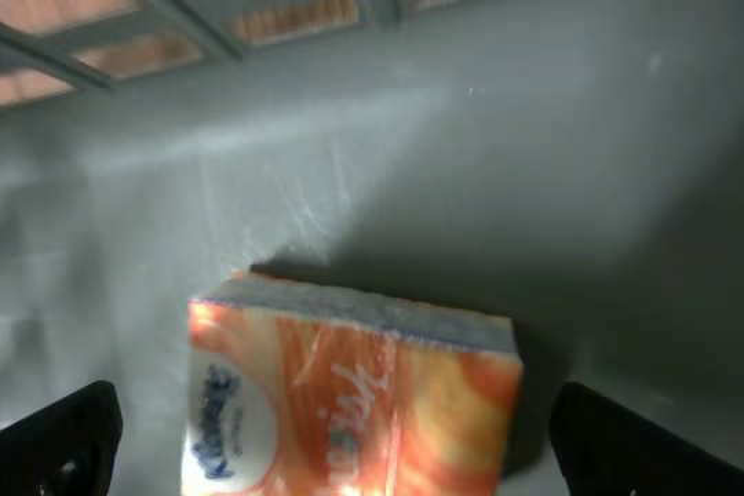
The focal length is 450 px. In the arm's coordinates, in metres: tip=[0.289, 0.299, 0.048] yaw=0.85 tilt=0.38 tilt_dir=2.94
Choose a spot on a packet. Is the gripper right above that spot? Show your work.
Packet: pixel (353, 391)
Where the gripper would land: (329, 406)
Offset right in the image ≈ 0.005 m
Offset up in the image ≈ 0.004 m
Image right, in the arm's axes = (cos(yaw), sin(yaw)) = (cos(0.85), sin(0.85)) = (0.660, 0.751)
Image up, in the arm's axes = (-sin(yaw), cos(yaw)) = (-0.751, 0.660)
Move = offset right × image right + offset up × image up = 0.005 × (0.660, 0.751) + 0.004 × (-0.751, 0.660) = (0.000, 0.006) m
Target = tip + move = (0.289, 0.299) + (0.000, 0.006) = (0.289, 0.305) m
Distance to move = √(0.000² + 0.006²) = 0.006 m
Lined up (within 0.02 m)? 0.006 < 0.02, so yes
